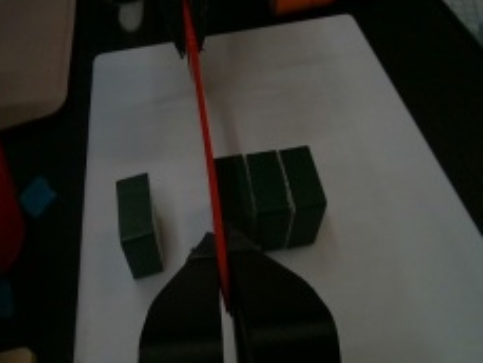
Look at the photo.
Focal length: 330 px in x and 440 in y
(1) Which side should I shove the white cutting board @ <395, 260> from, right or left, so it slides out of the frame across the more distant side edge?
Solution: right
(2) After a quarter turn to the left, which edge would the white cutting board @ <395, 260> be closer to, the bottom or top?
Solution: top
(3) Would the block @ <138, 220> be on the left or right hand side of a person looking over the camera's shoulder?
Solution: left
